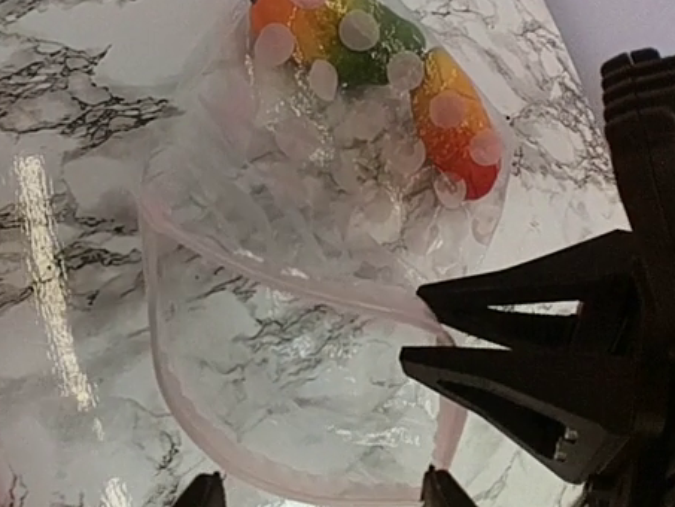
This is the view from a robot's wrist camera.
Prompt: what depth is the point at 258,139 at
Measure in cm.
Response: 29 cm

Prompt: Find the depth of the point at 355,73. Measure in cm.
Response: 30 cm

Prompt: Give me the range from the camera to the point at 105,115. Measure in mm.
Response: 237 mm

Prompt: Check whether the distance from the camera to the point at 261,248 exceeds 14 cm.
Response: yes

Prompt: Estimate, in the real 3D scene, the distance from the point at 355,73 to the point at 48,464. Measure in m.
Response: 0.27 m

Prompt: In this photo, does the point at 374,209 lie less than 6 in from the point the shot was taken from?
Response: no

